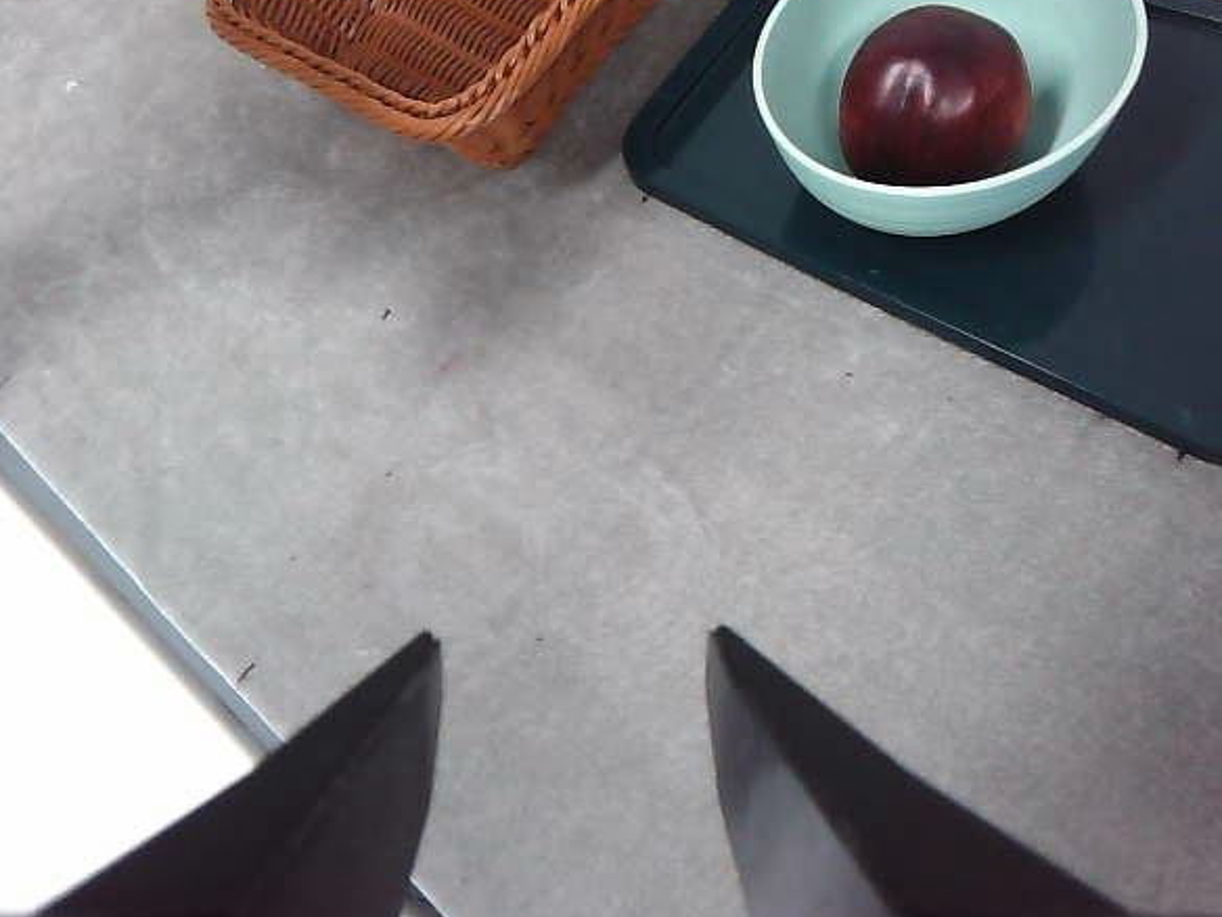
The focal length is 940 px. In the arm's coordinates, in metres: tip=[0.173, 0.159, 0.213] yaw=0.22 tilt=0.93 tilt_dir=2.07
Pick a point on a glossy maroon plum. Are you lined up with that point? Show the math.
Glossy maroon plum: at (934, 93)
Where the gripper would land, going straight down: (787, 831)
Error right in the picture: about 0.077 m
Error up in the picture: about 0.210 m
Picture right, in the arm's axes = (cos(yaw), sin(yaw)) = (cos(0.22), sin(0.22)) = (0.976, 0.218)
Picture up, in the arm's axes = (-sin(yaw), cos(yaw)) = (-0.218, 0.976)
Move = error right * picture right + error up * picture up = 0.077 * (0.976, 0.218) + 0.210 * (-0.218, 0.976) = (0.029, 0.222) m
Target = tip + move = (0.173, 0.159) + (0.029, 0.222) = (0.202, 0.381) m
Length of the move = sqrt(0.029^2 + 0.222^2) = 0.224 m
Lined up (within 0.02 m)? 0.224 >= 0.02, so no
